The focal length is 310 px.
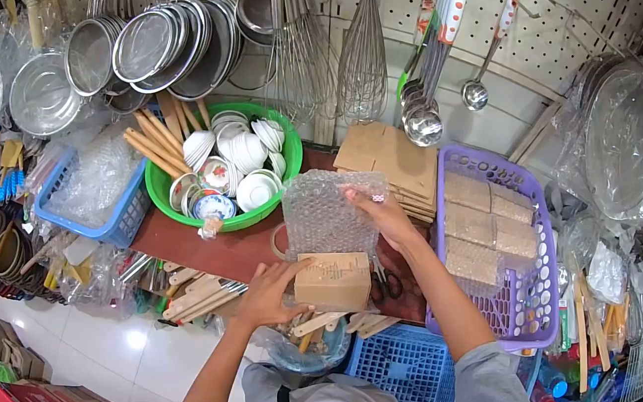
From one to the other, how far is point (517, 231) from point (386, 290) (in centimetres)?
35.1

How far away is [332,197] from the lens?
1.600 ft

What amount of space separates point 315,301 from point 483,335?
0.298 metres

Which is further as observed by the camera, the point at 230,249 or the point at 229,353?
the point at 230,249

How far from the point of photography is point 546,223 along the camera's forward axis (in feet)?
1.946

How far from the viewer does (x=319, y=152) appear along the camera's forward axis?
0.854 m

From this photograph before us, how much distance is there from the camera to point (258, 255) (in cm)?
68.5

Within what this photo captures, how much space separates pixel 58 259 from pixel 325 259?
1067mm

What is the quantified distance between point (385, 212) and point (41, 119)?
2.420 feet

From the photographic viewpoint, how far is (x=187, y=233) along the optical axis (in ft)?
2.184

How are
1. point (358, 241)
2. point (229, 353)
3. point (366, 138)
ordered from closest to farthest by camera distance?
point (229, 353) → point (358, 241) → point (366, 138)

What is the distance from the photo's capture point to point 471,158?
0.725 meters

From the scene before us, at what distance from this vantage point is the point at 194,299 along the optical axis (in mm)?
932

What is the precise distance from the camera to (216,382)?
364 millimetres

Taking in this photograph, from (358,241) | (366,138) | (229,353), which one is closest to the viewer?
(229,353)

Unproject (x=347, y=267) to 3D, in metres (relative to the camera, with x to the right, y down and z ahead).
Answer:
(0.048, 0.120, 0.540)

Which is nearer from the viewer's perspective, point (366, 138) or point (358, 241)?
point (358, 241)

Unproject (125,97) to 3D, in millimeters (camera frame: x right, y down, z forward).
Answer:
(-414, -237, 534)

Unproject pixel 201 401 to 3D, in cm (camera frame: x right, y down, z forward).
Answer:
(-16.0, 27.8, 33.2)

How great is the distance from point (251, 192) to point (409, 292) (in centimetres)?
40.4

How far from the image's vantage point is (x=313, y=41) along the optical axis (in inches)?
21.33

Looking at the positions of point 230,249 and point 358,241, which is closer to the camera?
point 358,241

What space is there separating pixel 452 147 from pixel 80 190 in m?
0.909
